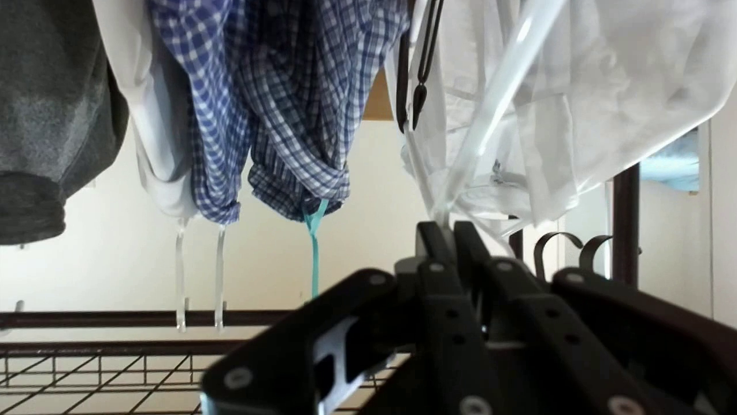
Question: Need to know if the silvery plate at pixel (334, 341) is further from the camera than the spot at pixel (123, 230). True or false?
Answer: False

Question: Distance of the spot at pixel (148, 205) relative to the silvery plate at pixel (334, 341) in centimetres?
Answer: 228

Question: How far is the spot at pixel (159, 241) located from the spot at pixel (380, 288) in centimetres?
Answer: 225

